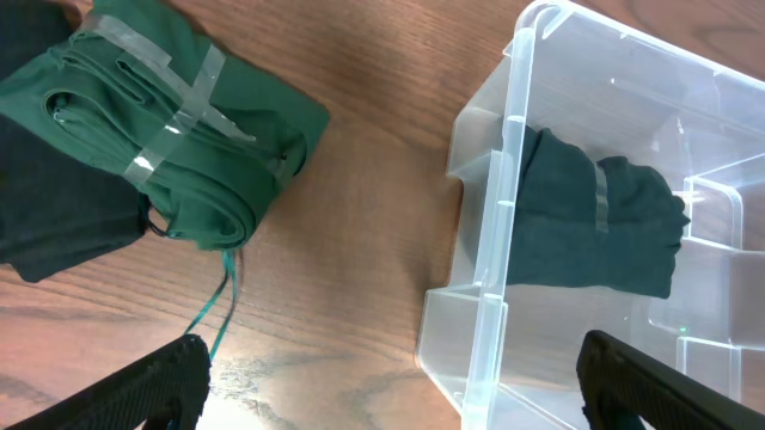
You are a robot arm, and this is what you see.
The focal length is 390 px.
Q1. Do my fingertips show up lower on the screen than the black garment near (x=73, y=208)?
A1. Yes

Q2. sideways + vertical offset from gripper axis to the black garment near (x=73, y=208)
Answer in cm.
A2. Left by 19.8 centimetres, down by 3.1 centimetres

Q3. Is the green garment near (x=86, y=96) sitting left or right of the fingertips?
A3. Left

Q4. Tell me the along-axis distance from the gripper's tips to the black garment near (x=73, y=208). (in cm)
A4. 15.0 centimetres

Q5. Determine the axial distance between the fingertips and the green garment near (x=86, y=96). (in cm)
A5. 15.0 centimetres

